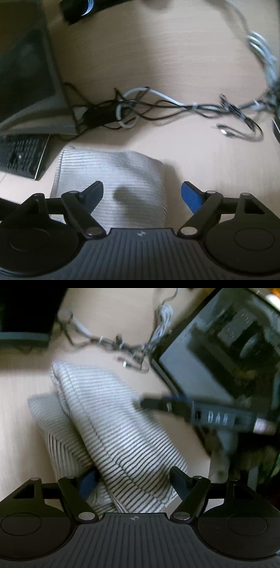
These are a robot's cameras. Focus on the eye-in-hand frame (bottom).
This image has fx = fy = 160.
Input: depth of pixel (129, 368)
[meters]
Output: 0.41 m
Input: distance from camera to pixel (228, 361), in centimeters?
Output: 35 cm
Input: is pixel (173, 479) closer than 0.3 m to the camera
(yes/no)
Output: Yes
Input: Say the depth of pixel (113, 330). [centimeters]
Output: 39 cm
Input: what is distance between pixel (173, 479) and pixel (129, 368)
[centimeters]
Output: 35 cm
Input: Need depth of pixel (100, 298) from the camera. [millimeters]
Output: 281 mm
